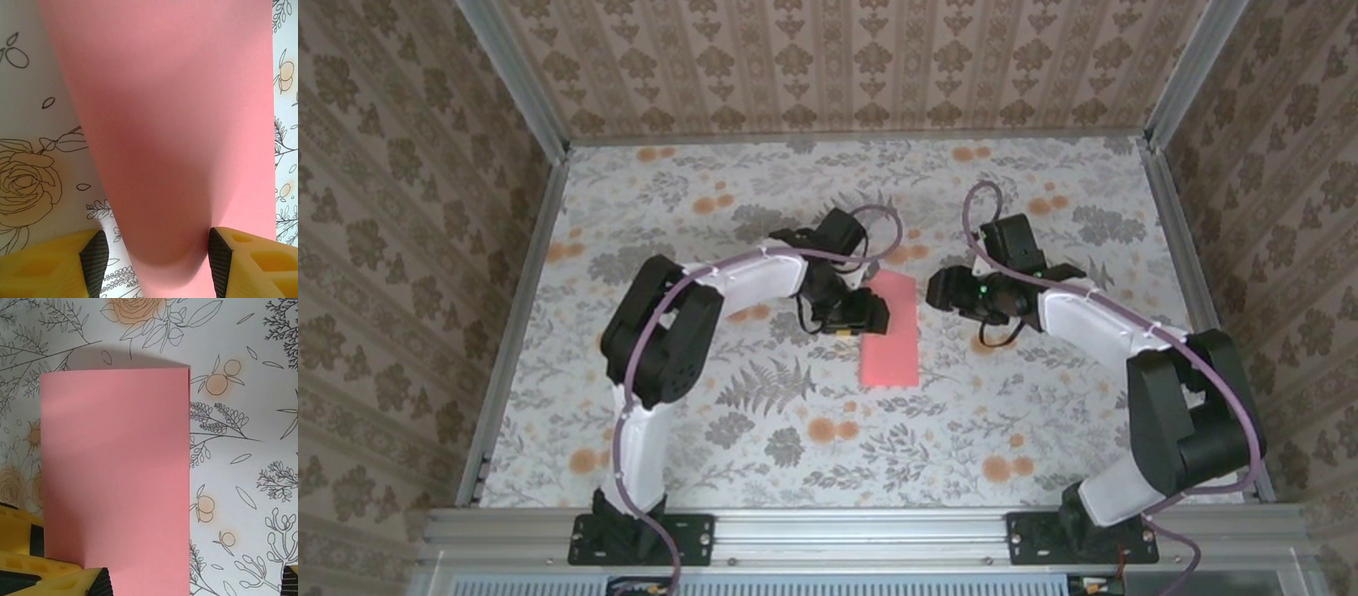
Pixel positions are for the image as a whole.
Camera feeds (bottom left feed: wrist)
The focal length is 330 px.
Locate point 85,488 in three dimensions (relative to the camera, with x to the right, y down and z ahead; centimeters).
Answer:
(-3.3, 2.3, 18.3)

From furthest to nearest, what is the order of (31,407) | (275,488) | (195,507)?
1. (31,407)
2. (195,507)
3. (275,488)

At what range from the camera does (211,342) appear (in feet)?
0.536

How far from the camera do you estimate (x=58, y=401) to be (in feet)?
0.590

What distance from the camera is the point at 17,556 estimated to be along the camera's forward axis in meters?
0.166

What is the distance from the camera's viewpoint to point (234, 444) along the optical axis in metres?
0.156

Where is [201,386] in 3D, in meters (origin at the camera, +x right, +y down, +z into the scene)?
(0.027, -0.031, 0.167)

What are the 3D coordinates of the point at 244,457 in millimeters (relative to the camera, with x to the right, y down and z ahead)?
(45, 5, 153)

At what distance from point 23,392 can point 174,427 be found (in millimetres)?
132

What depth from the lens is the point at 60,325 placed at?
0.226 metres

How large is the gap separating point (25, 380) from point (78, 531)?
0.121 meters

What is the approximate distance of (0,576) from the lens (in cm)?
14.5

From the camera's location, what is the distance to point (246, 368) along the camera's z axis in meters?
0.153

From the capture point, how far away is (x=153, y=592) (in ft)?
0.571

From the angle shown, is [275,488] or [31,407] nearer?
[275,488]

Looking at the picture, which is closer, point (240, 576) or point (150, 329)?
point (240, 576)

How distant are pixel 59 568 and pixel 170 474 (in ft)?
0.244

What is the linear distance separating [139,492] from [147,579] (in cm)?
4.6

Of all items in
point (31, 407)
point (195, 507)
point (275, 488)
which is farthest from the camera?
point (31, 407)

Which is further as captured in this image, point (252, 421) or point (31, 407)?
point (31, 407)

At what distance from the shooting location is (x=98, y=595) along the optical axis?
8.5 cm

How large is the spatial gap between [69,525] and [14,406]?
11.2 cm
